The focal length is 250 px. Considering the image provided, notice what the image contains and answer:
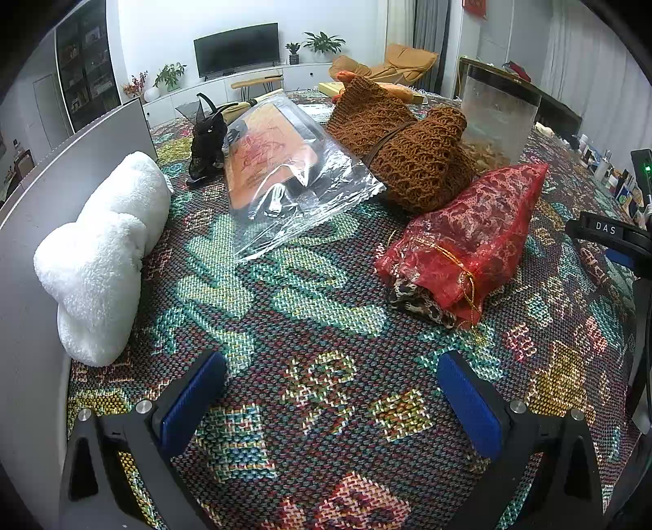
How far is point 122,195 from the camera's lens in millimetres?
114

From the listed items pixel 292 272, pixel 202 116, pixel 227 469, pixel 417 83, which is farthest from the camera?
pixel 417 83

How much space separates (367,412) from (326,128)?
0.19m

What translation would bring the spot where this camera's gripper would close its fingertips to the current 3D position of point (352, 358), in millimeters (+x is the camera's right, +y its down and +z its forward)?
(12, 2, -16)

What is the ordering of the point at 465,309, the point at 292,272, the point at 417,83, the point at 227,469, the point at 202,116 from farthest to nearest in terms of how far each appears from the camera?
1. the point at 417,83
2. the point at 202,116
3. the point at 292,272
4. the point at 465,309
5. the point at 227,469

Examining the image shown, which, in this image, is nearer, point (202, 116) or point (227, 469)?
point (227, 469)

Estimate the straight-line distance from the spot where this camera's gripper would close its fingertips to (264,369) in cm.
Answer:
3.7

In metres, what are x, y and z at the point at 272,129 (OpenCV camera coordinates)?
(-0.051, -0.137, 0.195)

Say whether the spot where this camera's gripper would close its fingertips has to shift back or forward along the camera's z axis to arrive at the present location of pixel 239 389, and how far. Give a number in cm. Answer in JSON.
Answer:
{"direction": "back", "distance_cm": 2.7}

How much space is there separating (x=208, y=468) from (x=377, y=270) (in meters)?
0.14

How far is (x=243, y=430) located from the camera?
93mm

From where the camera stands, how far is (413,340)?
12.0 centimetres

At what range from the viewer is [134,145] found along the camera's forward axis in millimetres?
201

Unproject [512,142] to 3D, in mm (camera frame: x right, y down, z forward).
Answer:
(190, -143, 179)

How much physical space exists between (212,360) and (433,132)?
0.18 metres

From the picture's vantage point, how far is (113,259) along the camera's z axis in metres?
0.09

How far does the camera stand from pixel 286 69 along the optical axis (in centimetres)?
182.1

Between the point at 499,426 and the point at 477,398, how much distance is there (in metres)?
0.02

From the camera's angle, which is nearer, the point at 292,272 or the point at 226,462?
the point at 226,462

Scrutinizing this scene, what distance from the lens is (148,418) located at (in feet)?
0.18

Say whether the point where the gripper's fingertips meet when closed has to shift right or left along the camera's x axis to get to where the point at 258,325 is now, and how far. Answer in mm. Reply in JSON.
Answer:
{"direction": "left", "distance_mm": 36}

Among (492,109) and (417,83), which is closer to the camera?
(492,109)

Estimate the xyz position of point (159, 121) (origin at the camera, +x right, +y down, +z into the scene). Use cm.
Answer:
(-178.5, -167.2, 180.3)

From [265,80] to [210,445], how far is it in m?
2.59

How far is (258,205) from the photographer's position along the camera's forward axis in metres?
0.17

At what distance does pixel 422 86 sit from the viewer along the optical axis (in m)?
1.74

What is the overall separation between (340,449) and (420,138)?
0.576 ft
